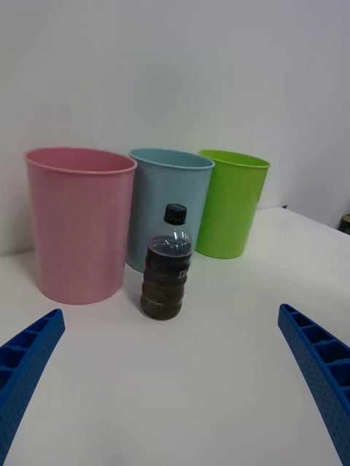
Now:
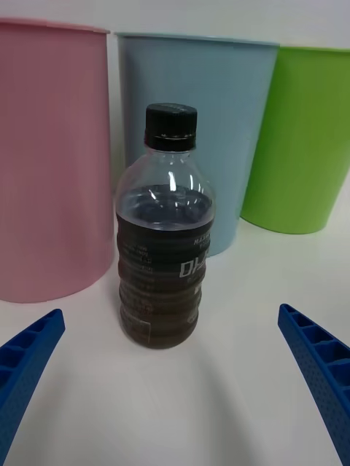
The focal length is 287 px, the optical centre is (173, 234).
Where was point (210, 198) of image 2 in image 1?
[190, 243]
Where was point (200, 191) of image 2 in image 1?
[186, 239]
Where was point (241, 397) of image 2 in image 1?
[208, 334]
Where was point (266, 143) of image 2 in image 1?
[207, 206]
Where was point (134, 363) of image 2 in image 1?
[154, 327]
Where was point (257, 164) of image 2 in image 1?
[202, 218]
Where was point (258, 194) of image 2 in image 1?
[203, 235]
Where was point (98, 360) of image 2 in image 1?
[135, 327]
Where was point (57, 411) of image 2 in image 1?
[124, 347]
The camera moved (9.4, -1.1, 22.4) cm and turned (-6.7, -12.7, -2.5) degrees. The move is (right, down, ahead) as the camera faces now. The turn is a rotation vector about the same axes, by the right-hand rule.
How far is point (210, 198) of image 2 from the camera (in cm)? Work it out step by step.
Match in image 1: (190, 243)
Lens distortion: small
Corrected for the turn = (190, 243) rotated by (6.7, 12.7, 2.5) degrees = (256, 211)
Shift in x = 256 - 210 = 46 px
Pixels from centre = 256 - 173 = 83 px
Depth = (focal length * move right - pixels from centre * move ahead) / shift = (287 * 9.4 - 83 * 22.4) / 46 = (2697.8 - 1859.2) / 46 = 838.6 / 46 = 18.2 cm
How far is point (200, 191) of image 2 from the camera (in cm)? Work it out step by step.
Match in image 1: (186, 239)
Lens distortion: small
Corrected for the turn = (186, 239) rotated by (6.7, 12.7, 2.5) degrees = (252, 207)
Shift in x = 252 - 200 = 52 px
Pixels from centre = 252 - 173 = 79 px
Depth = (focal length * move right - pixels from centre * move ahead) / shift = (287 * 9.4 - 79 * 22.4) / 52 = (2697.8 - 1769.6) / 52 = 928.2 / 52 = 17.9 cm
